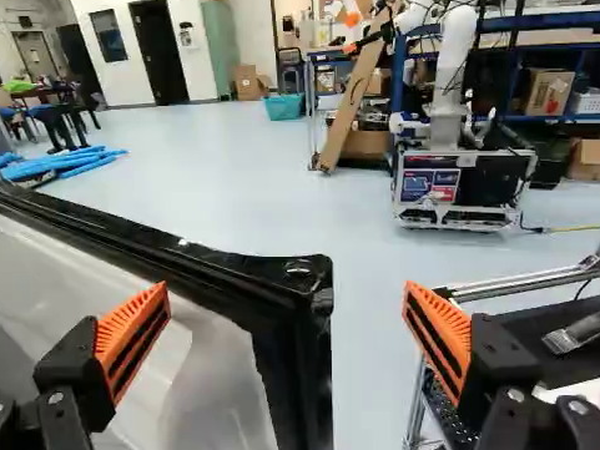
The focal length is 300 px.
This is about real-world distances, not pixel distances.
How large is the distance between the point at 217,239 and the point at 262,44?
5.830 metres

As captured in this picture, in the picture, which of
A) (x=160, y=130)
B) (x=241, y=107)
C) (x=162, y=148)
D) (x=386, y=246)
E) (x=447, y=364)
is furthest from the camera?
(x=241, y=107)

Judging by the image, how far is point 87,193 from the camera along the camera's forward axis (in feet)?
7.918

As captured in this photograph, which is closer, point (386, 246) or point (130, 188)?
point (386, 246)

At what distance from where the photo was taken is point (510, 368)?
0.358 feet

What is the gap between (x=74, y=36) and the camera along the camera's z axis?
19.829 feet

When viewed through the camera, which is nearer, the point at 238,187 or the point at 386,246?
the point at 386,246

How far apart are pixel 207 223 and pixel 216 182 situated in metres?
0.701

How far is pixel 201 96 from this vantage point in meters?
6.266

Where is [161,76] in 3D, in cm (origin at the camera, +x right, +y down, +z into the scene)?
(-298.7, -320.4, 622.9)

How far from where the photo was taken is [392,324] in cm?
111.0

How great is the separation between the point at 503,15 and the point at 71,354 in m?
2.362

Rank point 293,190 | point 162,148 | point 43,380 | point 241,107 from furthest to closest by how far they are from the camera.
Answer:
point 241,107
point 162,148
point 293,190
point 43,380

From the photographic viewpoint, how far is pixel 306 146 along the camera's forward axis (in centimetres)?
311.7

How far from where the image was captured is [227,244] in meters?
1.656

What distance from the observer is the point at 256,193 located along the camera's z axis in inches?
86.68

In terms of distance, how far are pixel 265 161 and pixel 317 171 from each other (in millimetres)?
603

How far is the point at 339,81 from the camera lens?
4.294 meters

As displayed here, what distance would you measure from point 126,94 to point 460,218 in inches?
294.61

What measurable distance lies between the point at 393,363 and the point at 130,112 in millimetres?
7269

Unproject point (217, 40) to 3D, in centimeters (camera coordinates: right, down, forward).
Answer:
(-162.4, -363.8, 574.2)

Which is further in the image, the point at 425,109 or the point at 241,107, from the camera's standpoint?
the point at 241,107

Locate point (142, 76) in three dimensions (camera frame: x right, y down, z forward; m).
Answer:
(-3.424, -3.236, 6.264)
